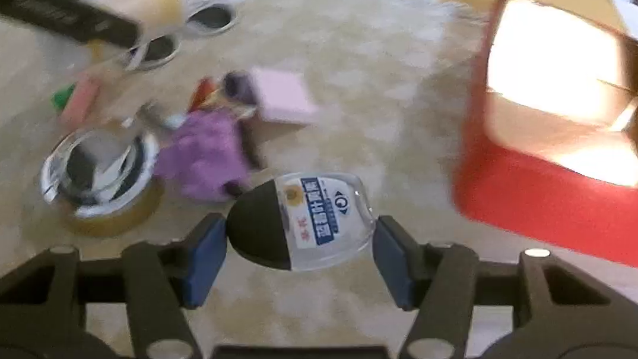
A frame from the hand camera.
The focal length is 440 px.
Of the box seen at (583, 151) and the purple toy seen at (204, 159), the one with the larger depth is the box.
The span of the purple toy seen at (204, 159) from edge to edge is 4.8 cm.
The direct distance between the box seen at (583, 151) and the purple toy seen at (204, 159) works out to 28.7 cm.
